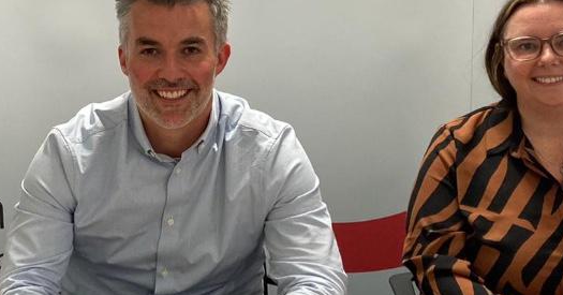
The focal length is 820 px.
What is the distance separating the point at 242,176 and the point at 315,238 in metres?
0.23

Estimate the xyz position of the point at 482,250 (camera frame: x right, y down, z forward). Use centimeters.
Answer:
(49, 26, 214)

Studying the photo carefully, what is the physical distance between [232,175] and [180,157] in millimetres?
134

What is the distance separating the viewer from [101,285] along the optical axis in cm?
211

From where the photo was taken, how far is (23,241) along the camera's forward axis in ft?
6.20

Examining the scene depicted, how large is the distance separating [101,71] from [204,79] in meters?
0.98

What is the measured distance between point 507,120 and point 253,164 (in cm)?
70

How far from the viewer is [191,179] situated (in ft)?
6.58

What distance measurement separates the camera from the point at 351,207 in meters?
3.01

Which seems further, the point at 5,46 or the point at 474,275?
the point at 5,46

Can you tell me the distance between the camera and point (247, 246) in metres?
2.08

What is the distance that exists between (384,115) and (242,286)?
41.2 inches

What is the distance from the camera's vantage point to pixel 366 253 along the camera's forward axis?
3.05 metres

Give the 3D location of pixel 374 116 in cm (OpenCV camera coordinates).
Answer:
(32, -11, 298)

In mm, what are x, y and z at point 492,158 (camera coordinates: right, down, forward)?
(527, 28, 2182)

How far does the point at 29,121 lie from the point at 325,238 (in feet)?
4.20

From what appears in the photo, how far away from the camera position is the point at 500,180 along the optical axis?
216 centimetres

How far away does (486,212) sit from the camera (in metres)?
2.13

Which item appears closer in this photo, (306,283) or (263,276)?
(306,283)

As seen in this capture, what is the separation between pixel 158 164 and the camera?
2000 millimetres
